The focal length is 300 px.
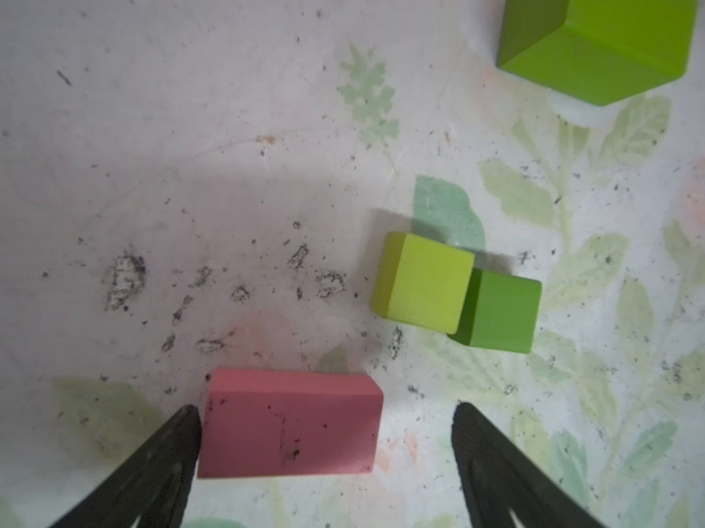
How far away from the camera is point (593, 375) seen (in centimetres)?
16.3

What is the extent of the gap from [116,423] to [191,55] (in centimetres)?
11.8

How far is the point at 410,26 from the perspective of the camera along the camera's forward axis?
11.5 centimetres

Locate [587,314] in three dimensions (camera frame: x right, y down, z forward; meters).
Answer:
(0.116, 0.023, 0.158)

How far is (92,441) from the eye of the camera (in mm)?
93

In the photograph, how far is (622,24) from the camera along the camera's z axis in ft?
0.357

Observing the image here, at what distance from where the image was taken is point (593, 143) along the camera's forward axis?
0.150 metres

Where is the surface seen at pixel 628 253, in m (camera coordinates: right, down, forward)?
(0.139, -0.005, 0.163)

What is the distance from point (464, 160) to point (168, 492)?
0.147m

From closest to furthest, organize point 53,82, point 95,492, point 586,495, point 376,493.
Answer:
point 95,492, point 53,82, point 376,493, point 586,495

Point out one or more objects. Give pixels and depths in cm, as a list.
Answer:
- table (146,137): 9.0 cm

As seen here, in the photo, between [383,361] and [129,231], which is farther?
[383,361]

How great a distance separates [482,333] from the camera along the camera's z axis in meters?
0.120

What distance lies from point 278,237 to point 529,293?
102 millimetres

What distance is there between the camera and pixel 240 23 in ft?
0.315

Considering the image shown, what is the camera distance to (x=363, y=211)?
0.380 ft

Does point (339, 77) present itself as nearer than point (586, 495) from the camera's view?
Yes

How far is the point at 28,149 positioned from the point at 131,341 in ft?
0.205
